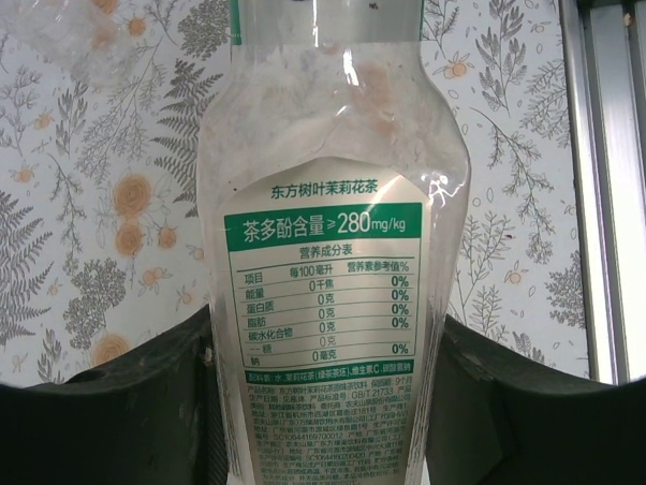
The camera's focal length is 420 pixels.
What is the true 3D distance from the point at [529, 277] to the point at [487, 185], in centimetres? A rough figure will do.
7cm
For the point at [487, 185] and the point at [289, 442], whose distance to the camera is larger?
the point at [487, 185]
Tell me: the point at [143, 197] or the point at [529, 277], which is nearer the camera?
the point at [529, 277]
